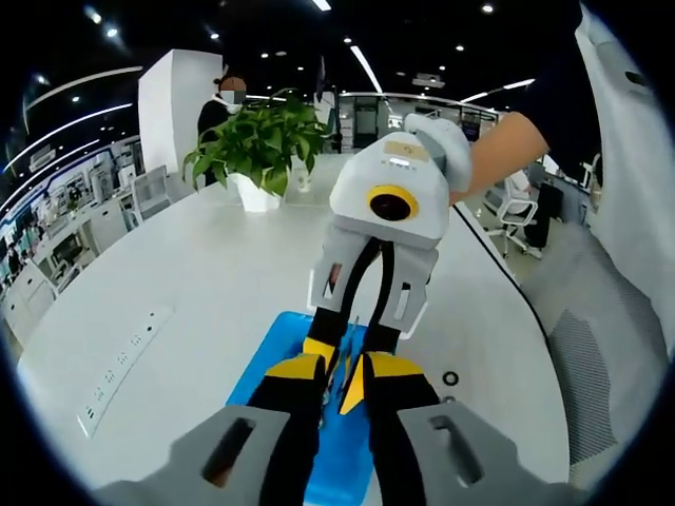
What's the depth to the point at column 213, row 339? Approximately 24.3 cm
What's the depth to the point at column 384, row 219? Approximately 13.2 cm
What's the depth to the point at column 189, row 205? Approximately 75.2 cm
